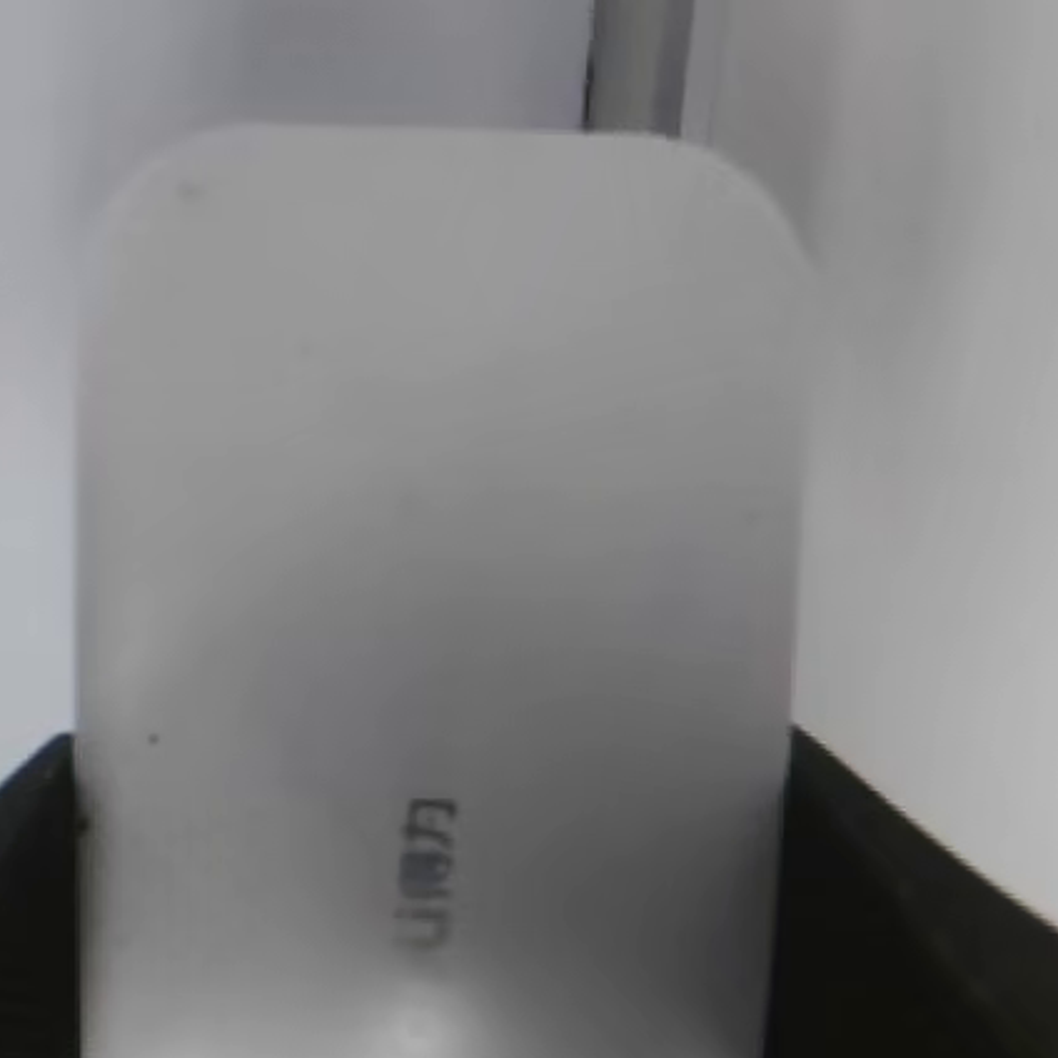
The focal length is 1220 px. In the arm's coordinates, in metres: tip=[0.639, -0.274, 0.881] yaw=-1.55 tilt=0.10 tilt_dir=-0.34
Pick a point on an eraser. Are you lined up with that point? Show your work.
Eraser: pixel (440, 627)
Where the gripper would land: (420, 810)
Gap right in the picture ≈ 0.001 m
Gap up in the picture ≈ 0.025 m
Picture right, in the arm's axes = (cos(yaw), sin(yaw)) = (cos(-1.55), sin(-1.55)) = (0.021, -1.000)
Picture up, in the arm's axes = (-sin(yaw), cos(yaw)) = (1.000, 0.021)
Move = gap right * picture right + gap up * picture up = 0.001 * (0.021, -1.000) + 0.025 * (1.000, 0.021) = (0.025, 0.000) m
New position = tip + move = (0.639, -0.274) + (0.025, 0.000) = (0.664, -0.274) m
Length of the move = sqrt(0.025^2 + 0.000^2) = 0.025 m
Lined up (within 0.02 m)? 0.025 >= 0.02, so no
